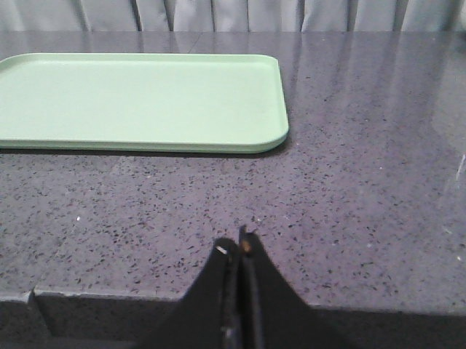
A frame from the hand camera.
[request] How distant is the green tray seen at [212, 103] from the gripper fingertips? Round it.
[reply] 0.29 m.
